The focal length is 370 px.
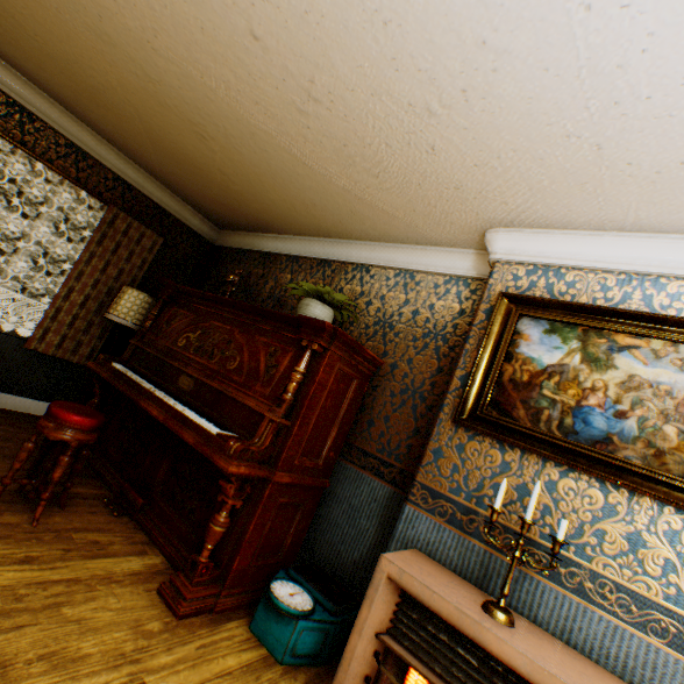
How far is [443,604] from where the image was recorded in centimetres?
175

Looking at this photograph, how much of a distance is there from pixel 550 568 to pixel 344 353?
1.78m

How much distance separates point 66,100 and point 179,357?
2.87 m

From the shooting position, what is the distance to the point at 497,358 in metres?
2.52

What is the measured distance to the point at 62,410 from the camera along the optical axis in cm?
259

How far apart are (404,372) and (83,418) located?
2.46 metres

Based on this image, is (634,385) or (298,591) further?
(298,591)

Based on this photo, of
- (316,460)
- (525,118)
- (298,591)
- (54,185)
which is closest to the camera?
(525,118)

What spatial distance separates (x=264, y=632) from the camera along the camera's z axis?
7.76 ft

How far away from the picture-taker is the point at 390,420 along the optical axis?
3.17 metres

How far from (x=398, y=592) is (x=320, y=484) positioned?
1.17 meters

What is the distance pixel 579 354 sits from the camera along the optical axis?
7.53ft

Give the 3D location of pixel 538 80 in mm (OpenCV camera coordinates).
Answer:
(894, -1192, 1671)

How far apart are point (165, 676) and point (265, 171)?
357 centimetres

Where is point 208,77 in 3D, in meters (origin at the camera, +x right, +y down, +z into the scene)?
(-0.92, -1.84, 2.55)

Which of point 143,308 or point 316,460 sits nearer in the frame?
point 316,460

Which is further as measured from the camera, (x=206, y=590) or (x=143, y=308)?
(x=143, y=308)

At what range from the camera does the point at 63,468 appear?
2571 mm

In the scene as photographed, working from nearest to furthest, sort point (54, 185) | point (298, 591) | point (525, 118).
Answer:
point (525, 118)
point (298, 591)
point (54, 185)

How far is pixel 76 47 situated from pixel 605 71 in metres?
3.60

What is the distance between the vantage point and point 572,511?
2.05m

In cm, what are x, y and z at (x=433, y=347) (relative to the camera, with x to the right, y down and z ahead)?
(79, 4, 321)

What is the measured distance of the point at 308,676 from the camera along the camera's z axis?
224cm
